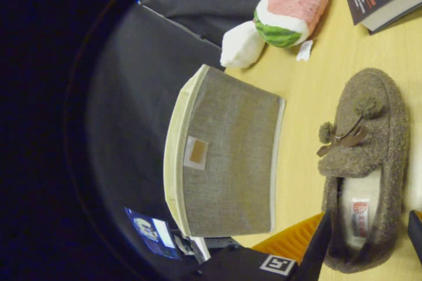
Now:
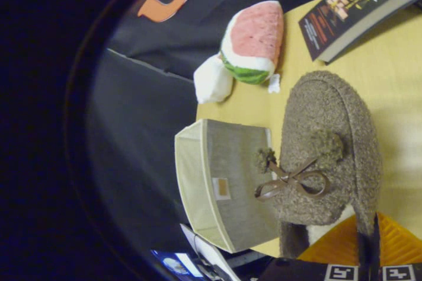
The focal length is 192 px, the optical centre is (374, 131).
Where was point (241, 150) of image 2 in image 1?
[239, 114]
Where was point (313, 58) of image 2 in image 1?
[356, 22]
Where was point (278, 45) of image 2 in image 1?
[318, 12]
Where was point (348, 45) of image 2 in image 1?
[400, 15]
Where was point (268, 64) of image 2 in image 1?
[302, 26]
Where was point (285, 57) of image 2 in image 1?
[324, 26]
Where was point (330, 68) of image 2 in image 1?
[375, 38]
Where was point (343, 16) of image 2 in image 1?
out of view
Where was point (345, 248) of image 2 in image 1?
on the gripper
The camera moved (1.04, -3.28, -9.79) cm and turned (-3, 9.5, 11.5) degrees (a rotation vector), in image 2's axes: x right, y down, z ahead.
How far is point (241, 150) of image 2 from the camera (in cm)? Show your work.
Same point in image 1: (239, 114)
Lens distortion: too large to triangulate
Estimated depth ≈ 28.8 cm
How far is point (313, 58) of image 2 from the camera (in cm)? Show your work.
Same point in image 1: (356, 22)
Lens distortion: too large to triangulate
Estimated depth ≈ 33.0 cm
